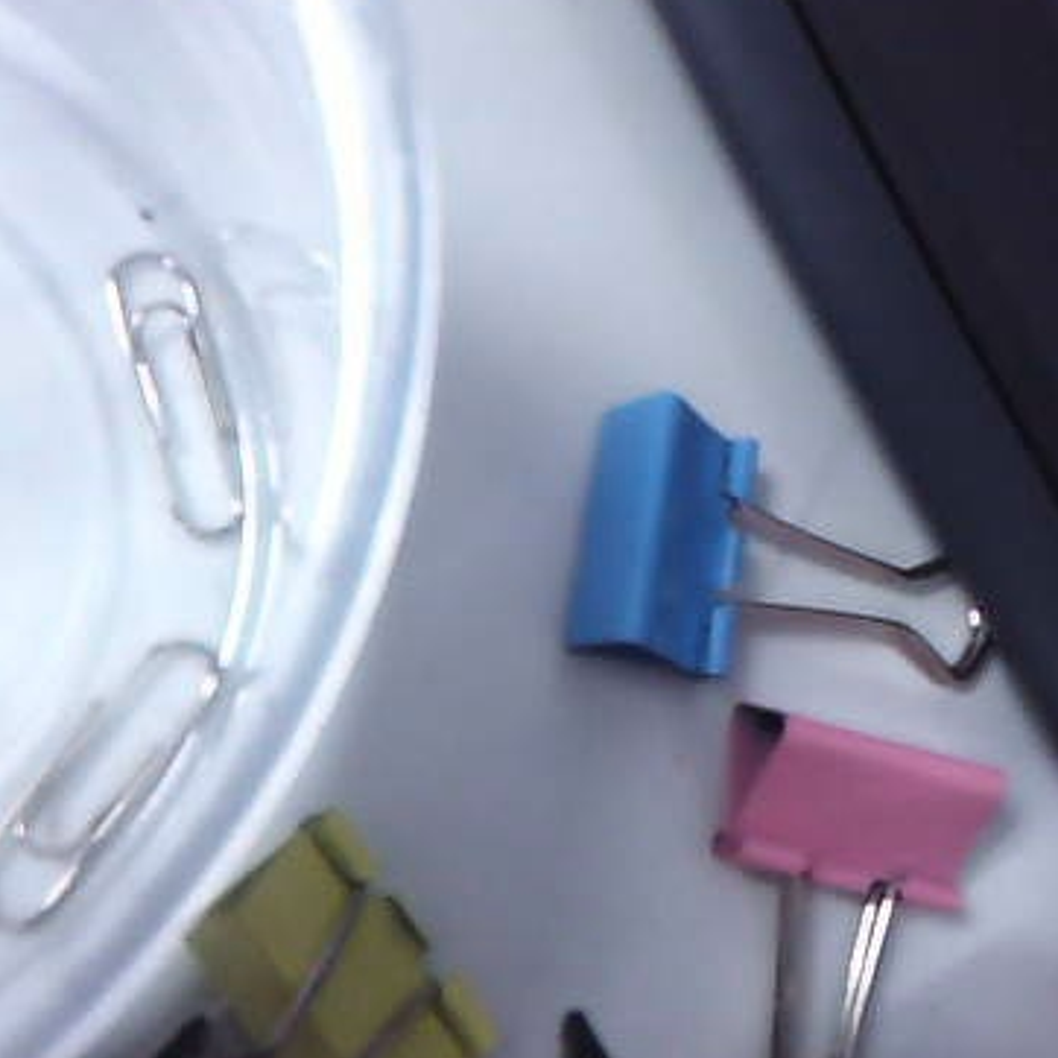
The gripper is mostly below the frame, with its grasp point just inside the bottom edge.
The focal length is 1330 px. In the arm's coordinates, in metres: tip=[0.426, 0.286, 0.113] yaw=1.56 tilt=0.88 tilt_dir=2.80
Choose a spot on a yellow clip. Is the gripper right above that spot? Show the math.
Yellow clip: at (340, 992)
Where the gripper would land: (344, 1011)
Gap right in the picture: about 0.000 m
Gap up in the picture: about 0.001 m
Picture right, in the arm's axes = (cos(yaw), sin(yaw)) = (cos(1.56), sin(1.56)) = (0.011, 1.000)
Picture up, in the arm's axes = (-sin(yaw), cos(yaw)) = (-1.000, 0.011)
Move = gap right * picture right + gap up * picture up = 0.000 * (0.011, 1.000) + 0.001 * (-1.000, 0.011) = (-0.001, 0.000) m
Goal = tip + move = (0.426, 0.286) + (-0.001, 0.000) = (0.425, 0.286) m
Length of the move = sqrt((-0.001)^2 + 0.000^2) = 0.001 m
Lined up (within 0.02 m)? 0.001 < 0.02, so yes
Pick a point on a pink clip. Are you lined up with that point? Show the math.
Pink clip: at (860, 816)
Where the gripper would land: (344, 1011)
Gap right in the picture: about 0.051 m
Gap up in the picture: about 0.018 m
Picture right, in the arm's axes = (cos(yaw), sin(yaw)) = (cos(1.56), sin(1.56)) = (0.011, 1.000)
Picture up, in the arm's axes = (-sin(yaw), cos(yaw)) = (-1.000, 0.011)
Move = gap right * picture right + gap up * picture up = 0.051 * (0.011, 1.000) + 0.018 * (-1.000, 0.011) = (-0.017, 0.051) m
Goal = tip + move = (0.426, 0.286) + (-0.017, 0.051) = (0.409, 0.337) m
Length of the move = sqrt((-0.017)^2 + 0.051^2) = 0.054 m
Lined up (within 0.02 m)? 0.054 >= 0.02, so no
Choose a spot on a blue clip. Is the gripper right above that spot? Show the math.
Blue clip: at (661, 568)
Where the gripper would land: (344, 1011)
Gap right in the picture: about 0.028 m
Gap up in the picture: about 0.039 m
Picture right, in the arm's axes = (cos(yaw), sin(yaw)) = (cos(1.56), sin(1.56)) = (0.011, 1.000)
Picture up, in the arm's axes = (-sin(yaw), cos(yaw)) = (-1.000, 0.011)
Move = gap right * picture right + gap up * picture up = 0.028 * (0.011, 1.000) + 0.039 * (-1.000, 0.011) = (-0.039, 0.028) m
Goal = tip + move = (0.426, 0.286) + (-0.039, 0.028) = (0.387, 0.314) m
Length of the move = sqrt((-0.039)^2 + 0.028^2) = 0.048 m
Lined up (within 0.02 m)? 0.048 >= 0.02, so no
